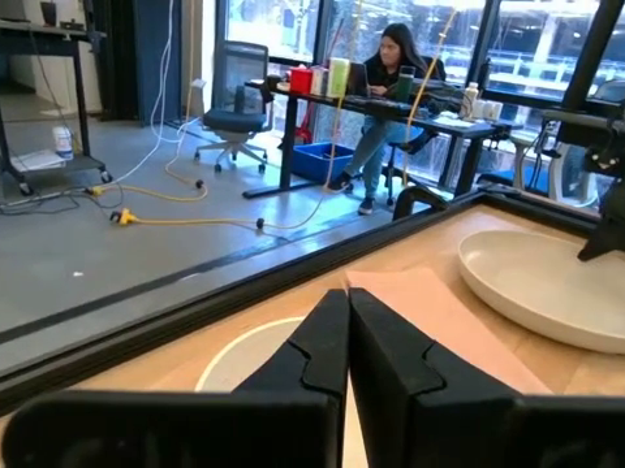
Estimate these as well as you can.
d(the surface at (16, 43), the surface at (255, 245)) - 1.70 m
the surface at (500, 24) depth (from camera) - 3.10 m
camera-to-surface at (255, 245) distance - 2.36 m
the surface at (111, 120) depth (from camera) - 4.48 m
farther from viewpoint the surface at (80, 186) vs the surface at (24, 113) - the surface at (24, 113)
the surface at (51, 96) distance to camera - 4.10 m
Distance (the surface at (500, 24), the surface at (80, 186)) - 3.18 m
